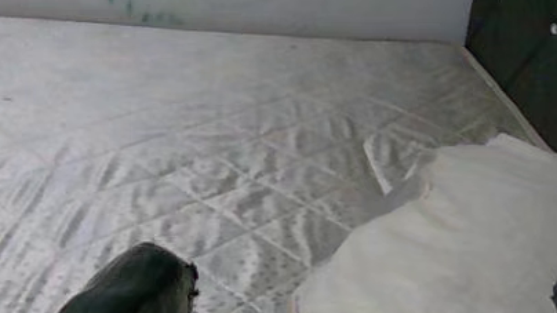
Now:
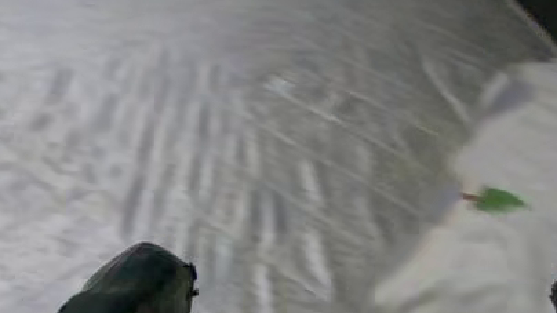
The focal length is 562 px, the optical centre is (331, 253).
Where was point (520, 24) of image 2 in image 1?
[488, 94]
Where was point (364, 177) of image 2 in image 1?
[242, 288]
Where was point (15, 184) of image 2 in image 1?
out of view
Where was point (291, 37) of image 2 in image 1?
[216, 123]
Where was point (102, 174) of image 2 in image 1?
out of view
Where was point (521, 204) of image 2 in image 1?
out of view
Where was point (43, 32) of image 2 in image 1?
out of view
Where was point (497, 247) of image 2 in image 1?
out of view
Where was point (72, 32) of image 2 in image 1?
out of view
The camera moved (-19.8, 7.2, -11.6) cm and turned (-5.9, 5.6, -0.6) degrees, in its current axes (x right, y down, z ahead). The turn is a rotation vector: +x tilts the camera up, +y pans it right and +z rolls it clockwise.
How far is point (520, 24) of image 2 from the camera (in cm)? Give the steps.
Match in image 1: (488, 94)
Lens distortion: small
Without the rotation = (488, 94) rotated by (5.9, -5.6, 0.6) degrees = (436, 35)
Disparity in x = 436 - 520 = -84 px
Pixels from centre = 436 - 331 = 105 px
Depth = (focal length · move right - pixels from centre · move ahead) / disparity = (562 · (-19.8) - 105 · (-11.6)) / (-84) = (-11127.6 - (-1218)) / (-84) = -9909.6 / (-84) = 118.0 cm
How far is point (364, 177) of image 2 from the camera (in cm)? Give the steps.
Match in image 1: (242, 288)
Lens distortion: small
Without the rotation = (242, 288) rotated by (5.9, -5.6, 0.6) degrees = (185, 229)
Disparity in x = 185 - 364 = -179 px
Pixels from centre = 185 - 331 = -146 px
Depth = (focal length · move right - pixels from centre · move ahead) / disparity = (562 · (-19.8) - (-146) · (-11.6)) / (-179) = (-11127.6 - 1693.6) / (-179) = -12821.2 / (-179) = 71.6 cm
